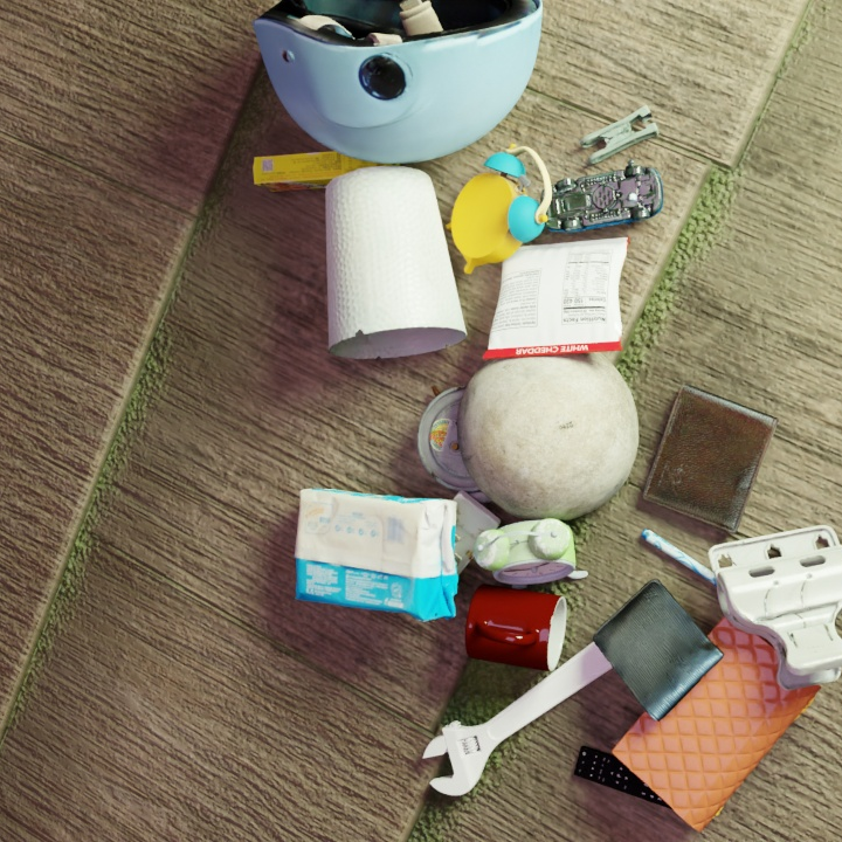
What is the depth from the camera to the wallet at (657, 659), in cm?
100.0
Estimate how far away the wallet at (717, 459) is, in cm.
102.5
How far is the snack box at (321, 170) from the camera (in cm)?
110.6
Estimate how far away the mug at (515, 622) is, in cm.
102.9
